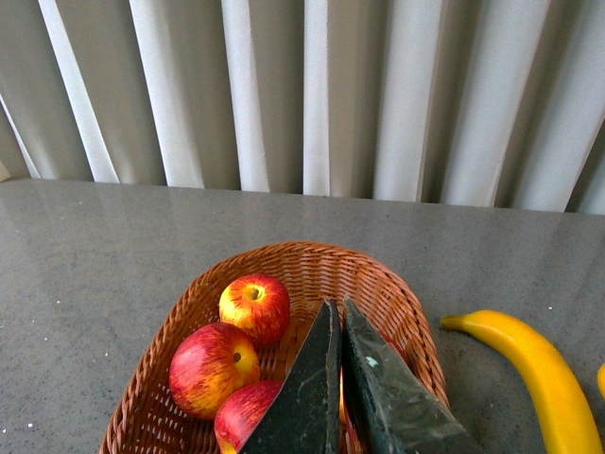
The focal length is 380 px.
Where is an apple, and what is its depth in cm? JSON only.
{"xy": [215, 361], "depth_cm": 27.6}
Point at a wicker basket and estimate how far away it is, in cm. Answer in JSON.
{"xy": [318, 271], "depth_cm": 43.7}
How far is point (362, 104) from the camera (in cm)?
61.4
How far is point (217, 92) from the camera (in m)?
0.654
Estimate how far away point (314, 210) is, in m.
0.656
